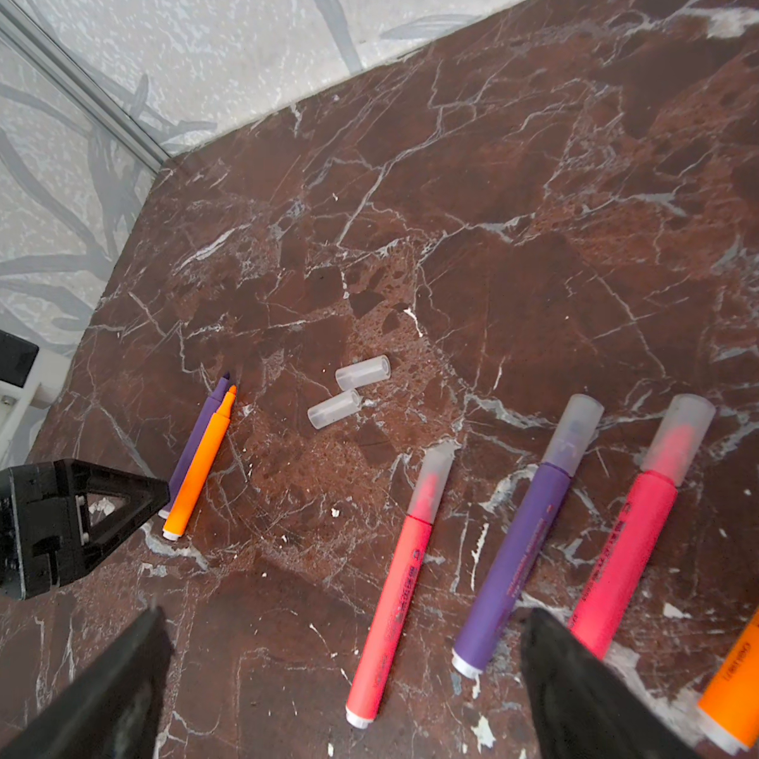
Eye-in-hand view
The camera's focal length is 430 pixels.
Ignoring sideways offset, the translucent pen cap @ [689, 415] is ahead of the fingertips along the gripper's axis by 9.6 cm.
For the fingertips to be even with the purple pen @ [579, 420], the arm must advance 11.5 cm.
The approach depth from the fingertips to the frosted tubular cap @ [373, 370] is about 19.9 cm.
To bring the tool in line with the purple pen @ [579, 420], nudge it right.
The lateral move that lines the hand up with the translucent pen cap @ [689, 415] is 15.5 cm right.
The TCP must translate sideways to align with the frosted tubular cap @ [373, 370], by 2.7 cm right.
